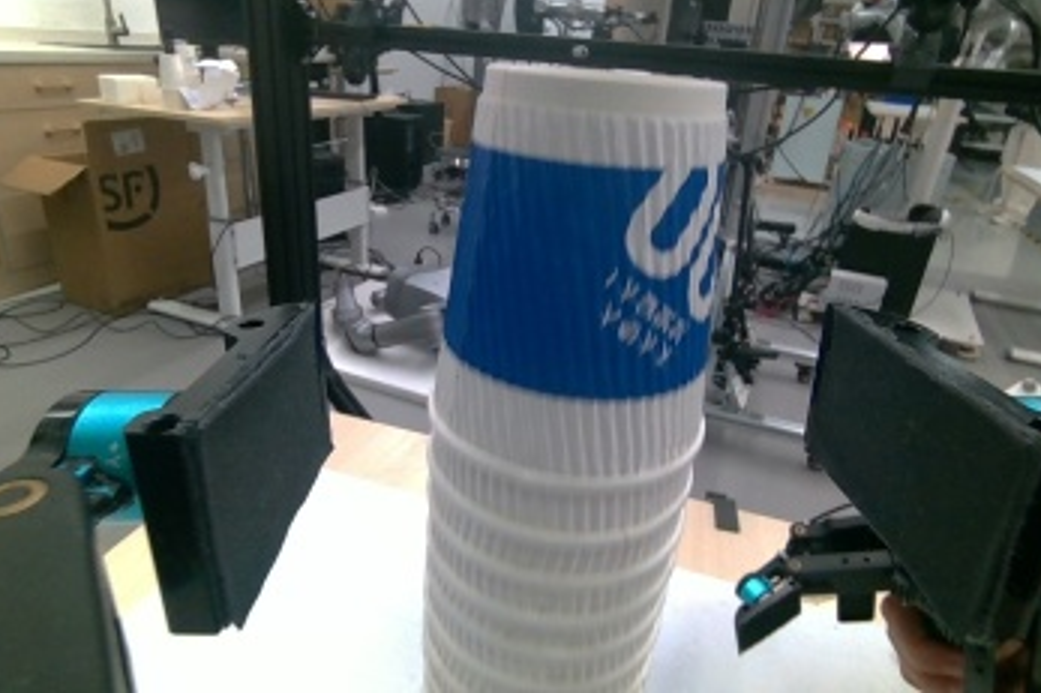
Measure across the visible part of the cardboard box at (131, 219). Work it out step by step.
Actual size ≈ 61.6 cm
Edge pixels: (84, 131), (172, 295)
Size in the image = √((172 − 84)² + (295 − 131)²) = 186 px
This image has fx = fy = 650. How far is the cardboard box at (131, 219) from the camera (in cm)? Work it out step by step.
Depth = focal length × actual size ÷ size in the image = 650 × 61.6 ÷ 186 = 215.3 cm
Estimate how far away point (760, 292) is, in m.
2.797
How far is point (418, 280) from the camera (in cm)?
209.4
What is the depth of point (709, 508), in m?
0.599
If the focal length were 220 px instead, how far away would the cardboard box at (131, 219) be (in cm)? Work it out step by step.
Depth = focal length × actual size ÷ size in the image = 220 × 61.6 ÷ 186 = 72.9 cm
